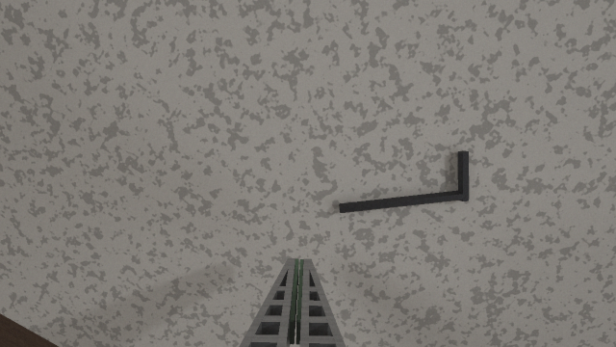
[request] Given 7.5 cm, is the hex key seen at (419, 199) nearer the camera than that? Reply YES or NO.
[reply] NO.
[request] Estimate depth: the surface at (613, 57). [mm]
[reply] 125 mm, roughly.
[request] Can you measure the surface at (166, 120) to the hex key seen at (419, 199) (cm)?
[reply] The distance is about 13.4 cm.
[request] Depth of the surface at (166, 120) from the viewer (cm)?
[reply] Roughly 14.0 cm.
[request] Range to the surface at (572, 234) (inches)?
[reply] Roughly 5.7 in.
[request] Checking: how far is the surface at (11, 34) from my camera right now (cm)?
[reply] 13.4 cm or so.
